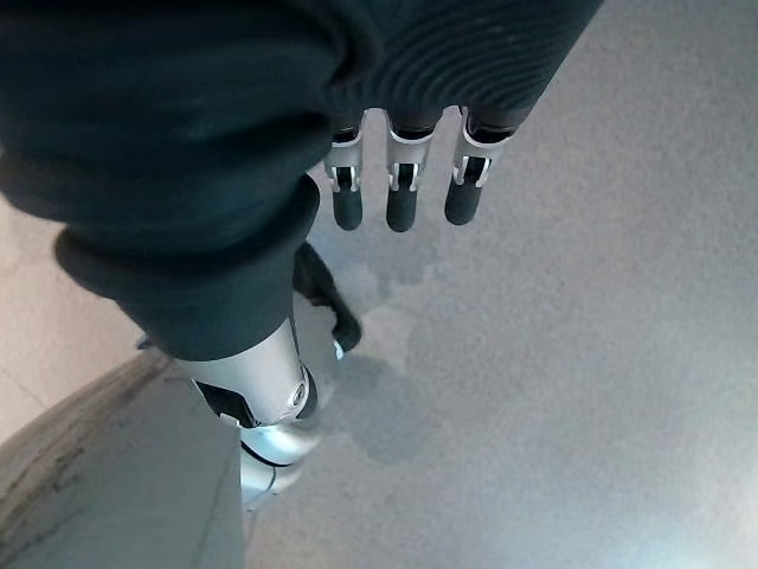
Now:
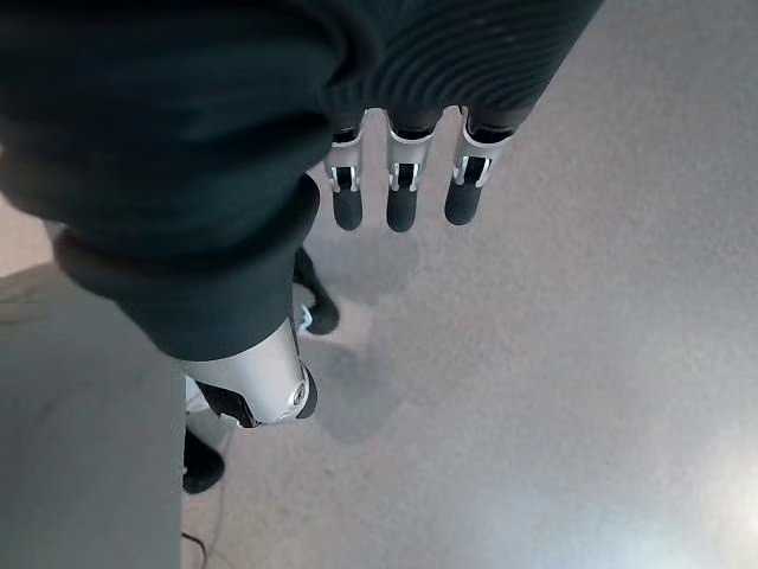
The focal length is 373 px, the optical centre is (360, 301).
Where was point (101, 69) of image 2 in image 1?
on the gripper
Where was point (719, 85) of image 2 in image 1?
out of view
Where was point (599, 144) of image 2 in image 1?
[648, 149]
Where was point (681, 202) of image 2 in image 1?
[738, 214]
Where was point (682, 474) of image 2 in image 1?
[729, 509]
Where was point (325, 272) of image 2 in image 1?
[345, 285]
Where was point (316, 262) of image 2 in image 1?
[336, 275]
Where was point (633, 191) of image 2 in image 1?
[684, 201]
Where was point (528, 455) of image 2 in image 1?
[562, 486]
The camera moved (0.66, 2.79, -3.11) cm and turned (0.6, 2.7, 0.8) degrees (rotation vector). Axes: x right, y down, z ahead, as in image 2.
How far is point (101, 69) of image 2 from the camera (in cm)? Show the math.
Match in image 1: it moves with the camera, so can't triangulate
Depth ~ 4.5 cm
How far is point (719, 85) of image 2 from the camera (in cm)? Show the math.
Match in image 1: out of view, so can't triangulate
Depth ~ 53.3 cm
